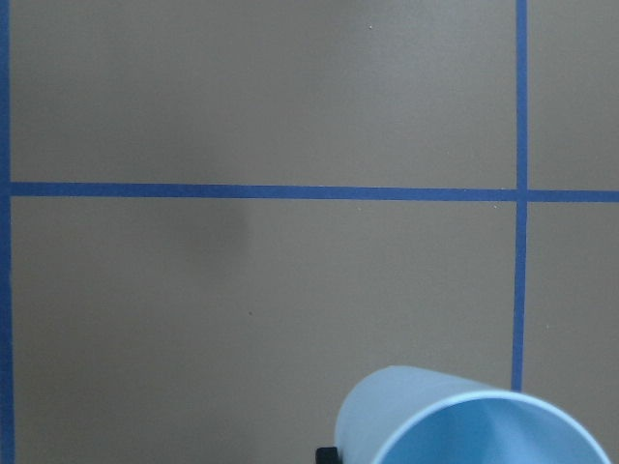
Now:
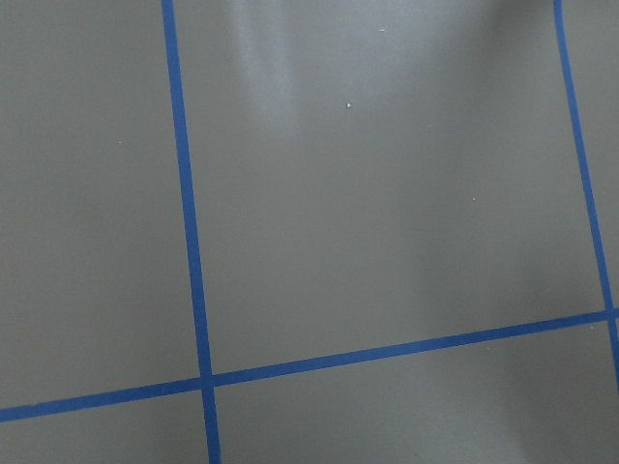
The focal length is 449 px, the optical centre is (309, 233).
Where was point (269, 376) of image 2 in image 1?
[81, 195]
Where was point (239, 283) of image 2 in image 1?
[55, 80]
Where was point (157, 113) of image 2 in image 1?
out of view
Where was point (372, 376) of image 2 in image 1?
[210, 217]
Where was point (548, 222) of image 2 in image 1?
[463, 72]
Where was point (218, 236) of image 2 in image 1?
[34, 18]
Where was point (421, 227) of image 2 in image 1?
[296, 50]
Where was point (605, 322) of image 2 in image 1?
[514, 203]
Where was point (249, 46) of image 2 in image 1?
out of view
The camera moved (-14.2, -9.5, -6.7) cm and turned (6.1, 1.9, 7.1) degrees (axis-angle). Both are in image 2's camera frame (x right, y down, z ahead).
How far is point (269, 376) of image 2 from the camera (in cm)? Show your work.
Match in image 1: (81, 195)
Lens distortion: small
Without the rotation = (81, 195) rotated by (-6.1, -1.9, -7.1) degrees = (62, 272)
Shift in x = 62 - 269 = -207 px
Pixels from centre = 62 - 309 = -247 px
Depth = (focal length * move right - pixels from centre * move ahead) / shift = (449 * (-14.2) - (-247) * (-6.7)) / (-207) = (-6375.8 - 1654.9) / (-207) = -8030.7 / (-207) = 38.8 cm
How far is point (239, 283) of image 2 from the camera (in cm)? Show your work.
Match in image 1: (55, 80)
Lens distortion: small
Without the rotation = (55, 80) rotated by (-6.1, -1.9, -7.1) degrees = (28, 162)
Shift in x = 28 - 239 = -211 px
Pixels from centre = 28 - 309 = -281 px
Depth = (focal length * move right - pixels from centre * move ahead) / shift = (449 * (-14.2) - (-281) * (-6.7)) / (-211) = (-6375.8 - 1882.7) / (-211) = -8258.5 / (-211) = 39.1 cm
